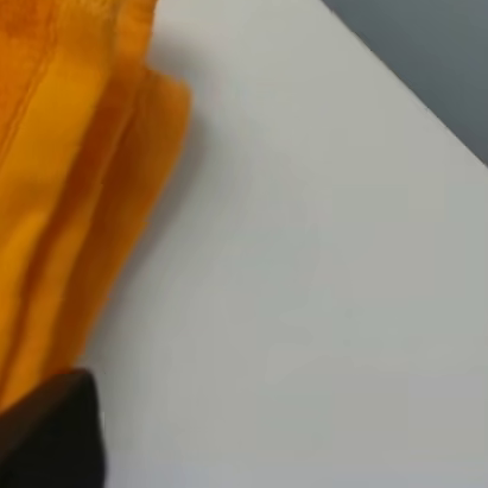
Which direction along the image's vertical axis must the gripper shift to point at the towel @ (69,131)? up
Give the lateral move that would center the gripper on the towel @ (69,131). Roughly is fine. 69 millimetres left
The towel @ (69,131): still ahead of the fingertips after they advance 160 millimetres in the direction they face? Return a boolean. false
